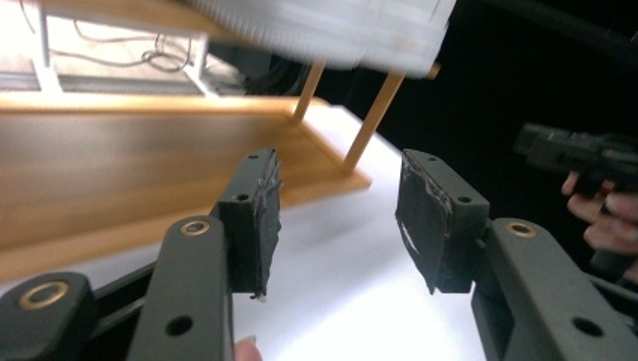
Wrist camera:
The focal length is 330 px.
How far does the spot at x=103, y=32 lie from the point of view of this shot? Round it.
205 centimeters.
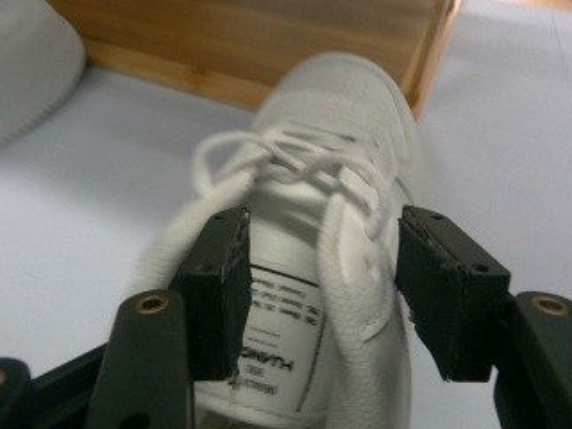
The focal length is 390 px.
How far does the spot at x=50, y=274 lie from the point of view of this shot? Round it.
21 centimeters.
